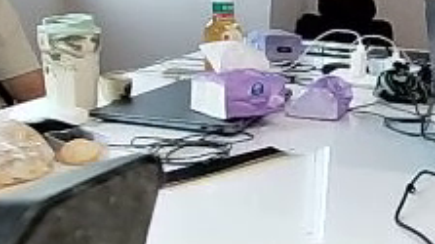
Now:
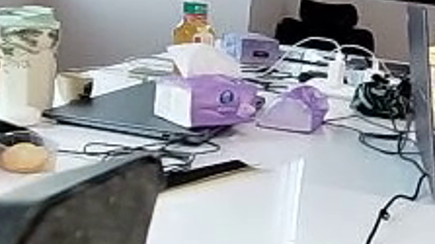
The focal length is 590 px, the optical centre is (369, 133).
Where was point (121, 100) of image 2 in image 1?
[160, 97]
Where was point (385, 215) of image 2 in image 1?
[411, 189]
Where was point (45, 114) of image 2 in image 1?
[92, 113]
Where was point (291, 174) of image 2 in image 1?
[319, 159]
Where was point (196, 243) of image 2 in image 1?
[241, 218]
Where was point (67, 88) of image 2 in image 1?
[108, 89]
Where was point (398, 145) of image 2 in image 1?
[422, 127]
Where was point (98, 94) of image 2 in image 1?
[137, 94]
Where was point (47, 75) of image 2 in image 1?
[91, 77]
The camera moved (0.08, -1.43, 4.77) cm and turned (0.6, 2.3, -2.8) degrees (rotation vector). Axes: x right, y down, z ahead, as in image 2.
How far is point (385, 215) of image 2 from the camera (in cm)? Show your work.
Match in image 1: (411, 189)
Lens distortion: small
Corrected for the turn = (411, 189) rotated by (-0.6, -2.3, 2.8) degrees = (384, 197)
Disparity in y = 197 - 215 = -18 px
Pixels from centre = 197 - 133 = 64 px
Depth = (focal length * move down - pixels from centre * move ahead) / disparity = (590 * (-1.43) - 64 * 4.77) / (-18) = (-843.7 - 305.28) / (-18) = -1148.98 / (-18) = 63.8 cm
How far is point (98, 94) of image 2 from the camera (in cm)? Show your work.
Match in image 1: (137, 94)
Lens distortion: small
Corrected for the turn = (137, 94) rotated by (-0.6, -2.3, 2.8) degrees = (111, 88)
Disparity in x = 111 - 98 = 13 px
Pixels from centre = 111 - 369 = -258 px
Depth = (focal length * move right - pixels from centre * move ahead) / disparity = (590 * 0.08 - (-258) * 4.77) / 13 = (47.2 - (-1230.66)) / 13 = 1277.86 / 13 = 98.3 cm
